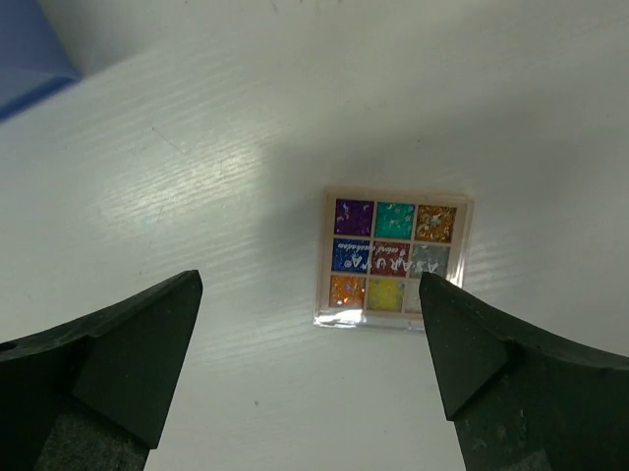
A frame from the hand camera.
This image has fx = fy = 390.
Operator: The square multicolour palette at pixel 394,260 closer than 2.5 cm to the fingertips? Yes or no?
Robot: No
